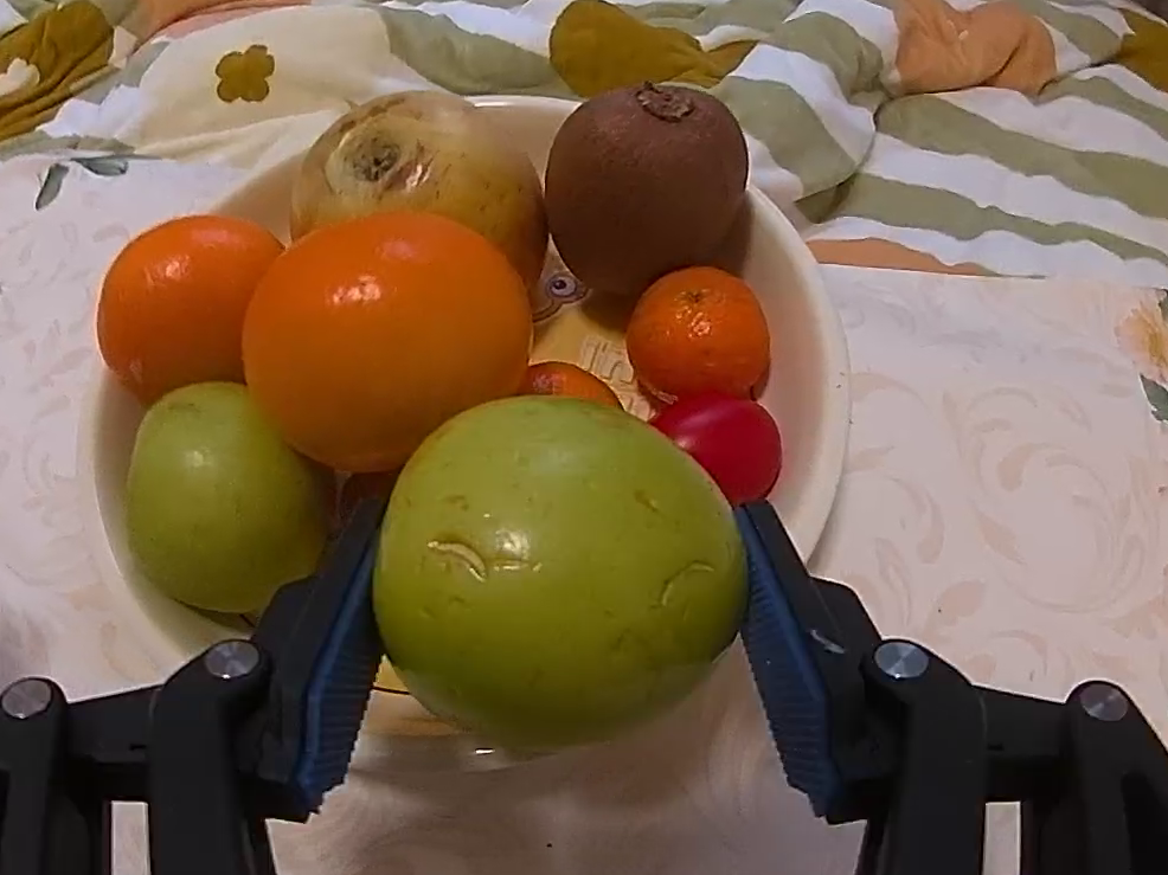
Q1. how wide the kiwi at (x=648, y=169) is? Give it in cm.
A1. 5.1 centimeters.

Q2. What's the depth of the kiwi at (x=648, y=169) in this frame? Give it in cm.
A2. 17.0 centimeters.

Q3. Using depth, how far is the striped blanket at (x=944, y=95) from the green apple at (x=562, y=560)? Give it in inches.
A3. 26.9 inches.

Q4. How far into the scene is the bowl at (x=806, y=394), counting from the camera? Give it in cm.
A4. 16.7 centimeters.

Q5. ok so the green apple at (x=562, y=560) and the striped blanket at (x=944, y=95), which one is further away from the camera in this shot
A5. The striped blanket.

